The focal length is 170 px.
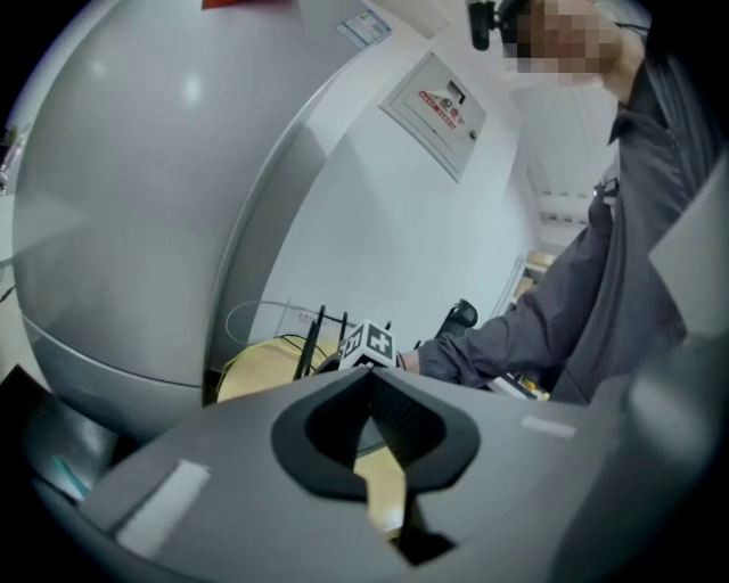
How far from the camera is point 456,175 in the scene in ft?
2.022

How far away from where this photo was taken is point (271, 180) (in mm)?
487

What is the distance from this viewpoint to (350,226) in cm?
55.5

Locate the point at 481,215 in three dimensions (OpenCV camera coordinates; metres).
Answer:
(0.588, -0.383, 0.754)

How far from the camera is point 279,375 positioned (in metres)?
0.362

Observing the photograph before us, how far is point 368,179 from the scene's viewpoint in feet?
1.700

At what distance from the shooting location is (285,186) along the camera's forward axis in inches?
19.90

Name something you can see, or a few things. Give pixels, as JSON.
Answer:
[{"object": "white wall sign", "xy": [439, 99]}]

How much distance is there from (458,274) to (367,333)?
0.739 metres

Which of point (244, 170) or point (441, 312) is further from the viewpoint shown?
point (441, 312)

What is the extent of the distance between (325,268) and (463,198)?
2.257ft

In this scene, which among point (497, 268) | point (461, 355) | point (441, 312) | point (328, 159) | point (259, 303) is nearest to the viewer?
point (461, 355)

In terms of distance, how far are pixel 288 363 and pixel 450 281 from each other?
77.6 centimetres

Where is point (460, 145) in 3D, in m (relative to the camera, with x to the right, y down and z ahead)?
(0.414, -0.643, 0.572)

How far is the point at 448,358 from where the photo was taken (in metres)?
0.275

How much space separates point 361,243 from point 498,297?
161.8 cm

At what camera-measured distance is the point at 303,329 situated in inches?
24.15

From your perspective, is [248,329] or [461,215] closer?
[248,329]
